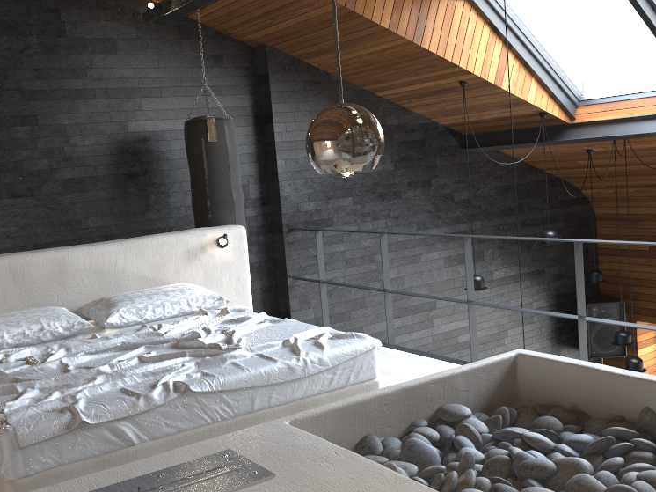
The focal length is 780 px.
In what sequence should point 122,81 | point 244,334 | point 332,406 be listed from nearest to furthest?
point 332,406 < point 244,334 < point 122,81

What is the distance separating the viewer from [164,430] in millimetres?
3206

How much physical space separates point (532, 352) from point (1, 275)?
3.13 metres

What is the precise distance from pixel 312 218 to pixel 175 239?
2.43 meters

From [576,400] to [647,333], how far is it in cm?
722

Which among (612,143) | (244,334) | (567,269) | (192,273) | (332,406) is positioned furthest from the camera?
(567,269)

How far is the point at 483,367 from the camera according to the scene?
3431 mm

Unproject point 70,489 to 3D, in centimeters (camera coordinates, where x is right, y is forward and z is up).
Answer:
(-79, 237, -75)

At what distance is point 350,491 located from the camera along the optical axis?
221cm

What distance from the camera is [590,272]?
329 inches

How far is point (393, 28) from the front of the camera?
6.27 m

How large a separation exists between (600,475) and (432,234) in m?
3.33

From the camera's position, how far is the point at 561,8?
6.62m

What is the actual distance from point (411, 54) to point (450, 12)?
467 mm

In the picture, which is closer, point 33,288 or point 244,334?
point 244,334

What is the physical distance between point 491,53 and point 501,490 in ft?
16.8

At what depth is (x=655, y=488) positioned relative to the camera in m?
2.48

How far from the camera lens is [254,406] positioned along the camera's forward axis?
344 centimetres

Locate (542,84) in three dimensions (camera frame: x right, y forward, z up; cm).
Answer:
(197, 728, 149)

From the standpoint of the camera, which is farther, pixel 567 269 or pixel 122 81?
pixel 567 269

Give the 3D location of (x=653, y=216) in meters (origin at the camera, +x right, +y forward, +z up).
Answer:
(3.84, 9.39, 0.34)

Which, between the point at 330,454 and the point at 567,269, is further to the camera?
the point at 567,269

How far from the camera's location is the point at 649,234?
9476mm
